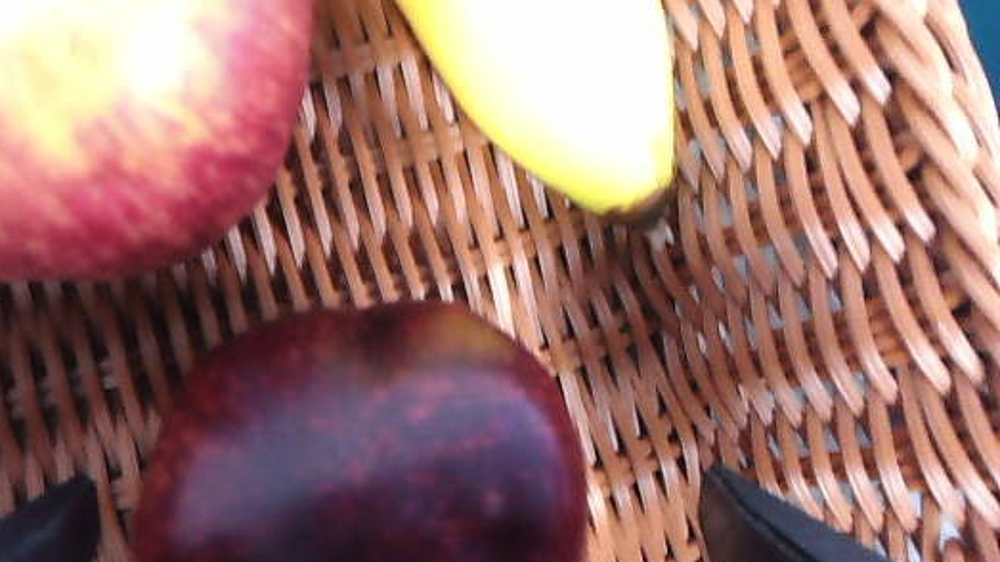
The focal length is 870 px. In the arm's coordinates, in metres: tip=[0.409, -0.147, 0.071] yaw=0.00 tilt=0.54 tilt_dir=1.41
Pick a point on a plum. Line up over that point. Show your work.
Plum: pixel (364, 518)
Spot straight below the gripper: (409, 494)
Offset right in the image ≈ -0.008 m
Offset up in the image ≈ -0.001 m
Image right, in the arm's axes = (cos(yaw), sin(yaw)) = (cos(0.00), sin(0.00)) = (1.000, 0.000)
Image up, in the arm's axes = (-sin(yaw), cos(yaw)) = (0.000, 1.000)
Move = offset right × image right + offset up × image up = -0.008 × (1.000, 0.000) + (-0.001) × (0.000, 1.000) = (-0.008, -0.001) m
Target = tip + move = (0.409, -0.147) + (-0.008, -0.001) = (0.401, -0.148) m
Length of the move = √((-0.008)² + (-0.001)²) = 0.008 m
Lined up before the move (within 0.02 m)? 0.008 < 0.02, so yes
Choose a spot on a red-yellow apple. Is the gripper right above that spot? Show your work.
Red-yellow apple: pixel (25, 37)
Spot straight below the gripper: (409, 494)
Offset right in the image ≈ -0.044 m
Offset up in the image ≈ 0.050 m
Image right, in the arm's axes = (cos(yaw), sin(yaw)) = (cos(0.00), sin(0.00)) = (1.000, 0.000)
Image up, in the arm's axes = (-sin(yaw), cos(yaw)) = (0.000, 1.000)
Move = offset right × image right + offset up × image up = -0.044 × (1.000, 0.000) + 0.050 × (0.000, 1.000) = (-0.044, 0.050) m
Target = tip + move = (0.409, -0.147) + (-0.044, 0.050) = (0.365, -0.097) m
Length of the move = √((-0.044)² + 0.050²) = 0.067 m
Lined up (within 0.02 m)? 0.067 ≥ 0.02, so no
